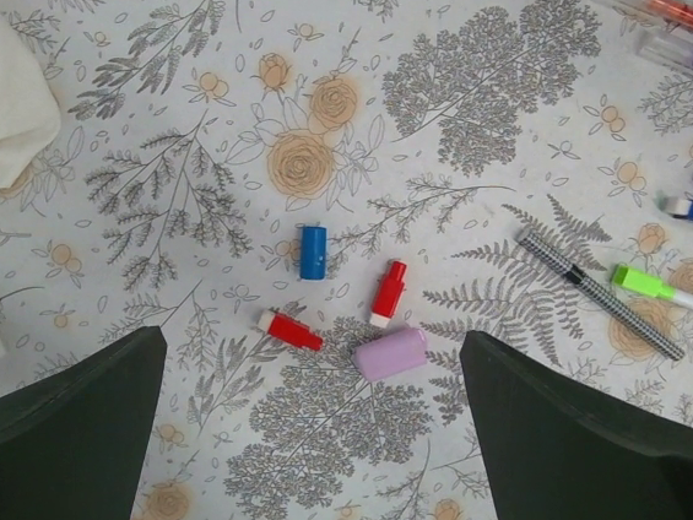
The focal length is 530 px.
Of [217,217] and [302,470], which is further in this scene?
[302,470]

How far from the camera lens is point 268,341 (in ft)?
1.083

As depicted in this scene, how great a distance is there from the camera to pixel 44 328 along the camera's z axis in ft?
1.056

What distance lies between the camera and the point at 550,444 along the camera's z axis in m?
0.095

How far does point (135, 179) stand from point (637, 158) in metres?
0.303

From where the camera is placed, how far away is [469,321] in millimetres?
335

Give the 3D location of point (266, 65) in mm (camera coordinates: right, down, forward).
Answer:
(-47, -113, 308)

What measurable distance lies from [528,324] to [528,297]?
0.017m

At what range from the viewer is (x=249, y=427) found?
0.337 m

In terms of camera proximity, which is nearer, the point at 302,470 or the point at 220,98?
the point at 220,98

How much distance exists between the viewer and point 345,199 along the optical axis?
1.052ft

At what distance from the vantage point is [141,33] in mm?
302

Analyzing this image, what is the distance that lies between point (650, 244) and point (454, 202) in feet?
0.414

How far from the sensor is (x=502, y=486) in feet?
0.397

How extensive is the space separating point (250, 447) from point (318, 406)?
0.172ft

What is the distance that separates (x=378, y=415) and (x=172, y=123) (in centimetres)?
22.2

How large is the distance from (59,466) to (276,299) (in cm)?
24.1

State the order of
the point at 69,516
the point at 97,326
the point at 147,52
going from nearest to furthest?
the point at 69,516
the point at 147,52
the point at 97,326

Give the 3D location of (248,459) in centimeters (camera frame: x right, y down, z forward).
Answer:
(-6.5, 13.1, 34.0)

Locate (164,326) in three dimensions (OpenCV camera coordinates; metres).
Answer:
(-0.114, 0.042, 0.326)

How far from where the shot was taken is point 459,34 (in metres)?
0.311

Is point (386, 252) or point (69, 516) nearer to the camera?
point (69, 516)

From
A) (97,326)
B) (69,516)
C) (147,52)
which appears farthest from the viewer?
(97,326)
